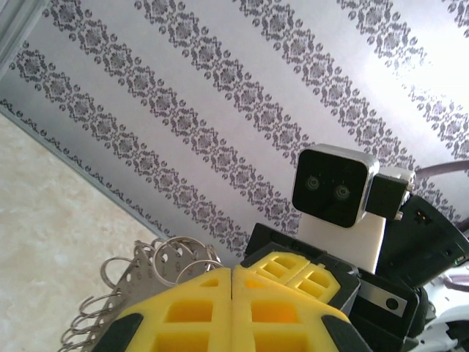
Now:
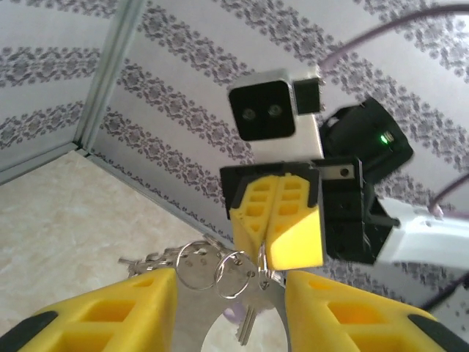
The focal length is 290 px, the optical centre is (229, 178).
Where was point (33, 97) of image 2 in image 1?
out of view
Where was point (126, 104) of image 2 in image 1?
[52, 44]
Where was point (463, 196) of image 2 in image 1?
hidden
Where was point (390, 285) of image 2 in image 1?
hidden
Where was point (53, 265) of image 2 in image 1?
out of view
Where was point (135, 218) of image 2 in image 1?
[45, 183]
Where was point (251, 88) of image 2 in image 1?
moved
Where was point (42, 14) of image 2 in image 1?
out of view
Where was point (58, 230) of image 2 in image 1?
out of view
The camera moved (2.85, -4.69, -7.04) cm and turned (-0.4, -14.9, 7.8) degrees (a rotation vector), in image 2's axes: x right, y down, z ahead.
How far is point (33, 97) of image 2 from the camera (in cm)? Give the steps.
Match in image 1: out of view, so can't triangulate
Estimated depth ≈ 53.2 cm
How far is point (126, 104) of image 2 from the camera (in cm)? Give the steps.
Match in image 1: (52, 44)
Lens distortion: small
Corrected for the turn = (52, 44) rotated by (0.4, 14.9, -7.8) degrees = (129, 75)
Shift in y = 75 − 104 = -29 px
Pixels from centre = 75 − 178 = -103 px
Depth = (focal length × move down − pixels from centre × move ahead) ÷ shift = (290 × (-4.69) − (-103) × (-7.04)) ÷ (-29) = (-1360.1 − 725.12) ÷ (-29) = -2085.22 ÷ (-29) = 71.9 cm
